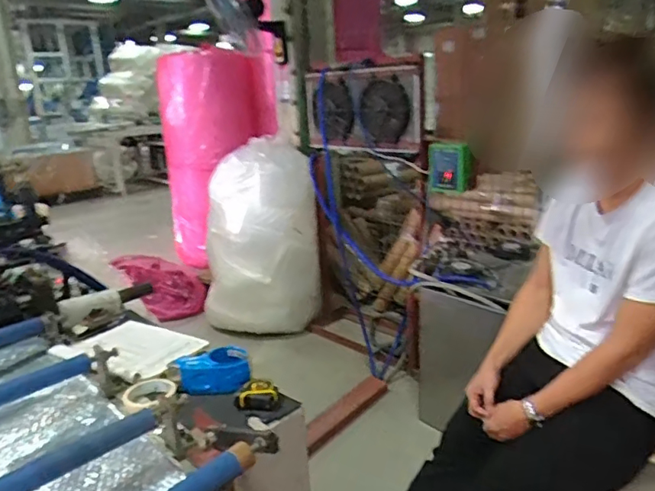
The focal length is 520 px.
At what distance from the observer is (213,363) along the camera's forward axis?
3.378 ft

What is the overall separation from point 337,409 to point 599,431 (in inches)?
43.14

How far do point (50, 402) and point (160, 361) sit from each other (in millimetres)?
222

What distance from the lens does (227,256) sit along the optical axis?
2.75m

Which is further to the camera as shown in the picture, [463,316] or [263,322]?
[263,322]

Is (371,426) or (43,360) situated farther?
(371,426)

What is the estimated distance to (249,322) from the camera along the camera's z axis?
2905 mm

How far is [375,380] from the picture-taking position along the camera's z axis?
2227 millimetres

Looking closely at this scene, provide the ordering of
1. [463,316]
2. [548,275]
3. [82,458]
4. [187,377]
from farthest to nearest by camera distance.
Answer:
[463,316]
[548,275]
[187,377]
[82,458]

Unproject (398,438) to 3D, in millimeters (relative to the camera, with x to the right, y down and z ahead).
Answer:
(274, 742, 2006)

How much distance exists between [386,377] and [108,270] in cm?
133.2

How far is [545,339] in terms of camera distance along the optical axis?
1196 mm

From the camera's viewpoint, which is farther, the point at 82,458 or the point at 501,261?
the point at 501,261

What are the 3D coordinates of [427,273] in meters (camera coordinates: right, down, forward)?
(0.383, 0.106, 1.998)

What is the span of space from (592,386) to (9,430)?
110.9 cm

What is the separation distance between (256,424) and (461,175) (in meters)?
1.51

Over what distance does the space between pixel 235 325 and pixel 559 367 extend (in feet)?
6.47

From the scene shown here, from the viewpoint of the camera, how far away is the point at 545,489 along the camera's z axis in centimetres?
114.4

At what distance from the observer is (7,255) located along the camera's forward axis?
1.34 m

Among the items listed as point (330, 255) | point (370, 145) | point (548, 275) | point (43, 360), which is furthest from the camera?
point (330, 255)

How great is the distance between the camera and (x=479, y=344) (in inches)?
82.90

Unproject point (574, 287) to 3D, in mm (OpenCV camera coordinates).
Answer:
(558, 96, 1182)

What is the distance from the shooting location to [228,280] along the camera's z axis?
9.099 feet
